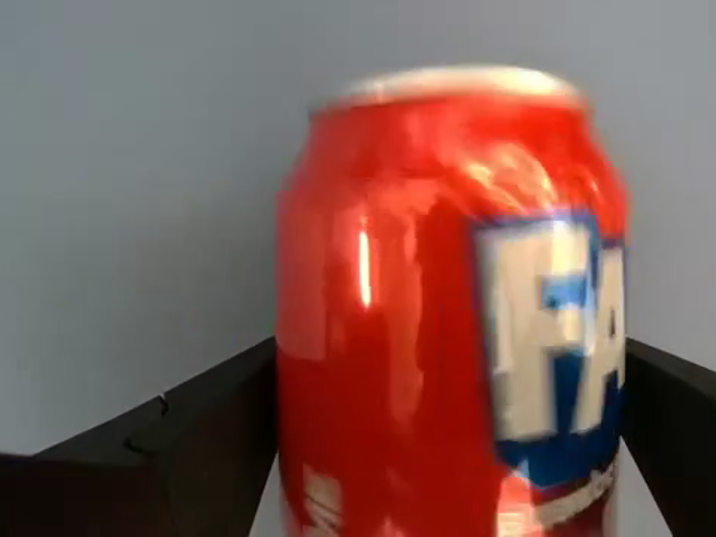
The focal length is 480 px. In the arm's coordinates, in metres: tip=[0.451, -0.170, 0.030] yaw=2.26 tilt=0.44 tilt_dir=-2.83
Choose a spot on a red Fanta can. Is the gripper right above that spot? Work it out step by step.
Red Fanta can: at (449, 327)
Going straight down, the gripper lands at: (447, 358)
Error right in the picture: about -0.009 m
Error up in the picture: about 0.009 m
Picture right, in the arm's axes = (cos(yaw), sin(yaw)) = (cos(2.26), sin(2.26)) = (-0.636, 0.772)
Picture up, in the arm's axes = (-sin(yaw), cos(yaw)) = (-0.772, -0.636)
Move = error right * picture right + error up * picture up = -0.009 * (-0.636, 0.772) + 0.009 * (-0.772, -0.636) = (-0.001, -0.013) m
Goal = tip + move = (0.451, -0.170) + (-0.001, -0.013) = (0.450, -0.183) m
Distance to move = sqrt((-0.001)^2 + (-0.013)^2) = 0.013 m
Lined up (within 0.02 m)? 0.013 < 0.02, so yes
